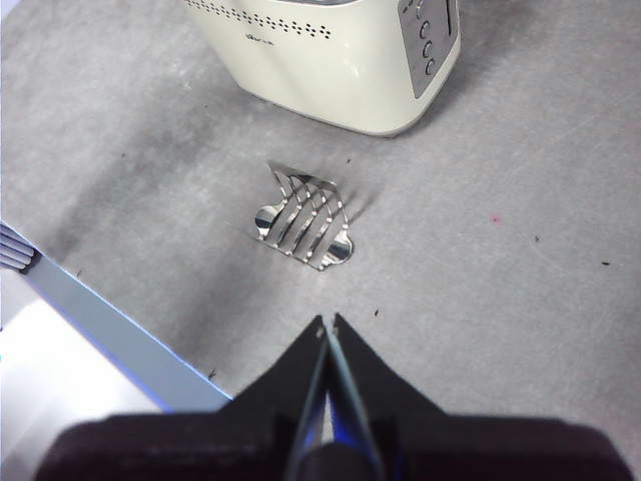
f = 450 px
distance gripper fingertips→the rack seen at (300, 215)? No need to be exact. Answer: about 13 inches
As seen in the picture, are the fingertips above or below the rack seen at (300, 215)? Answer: below
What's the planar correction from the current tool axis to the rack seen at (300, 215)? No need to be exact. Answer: 1 inch left, 3 inches down
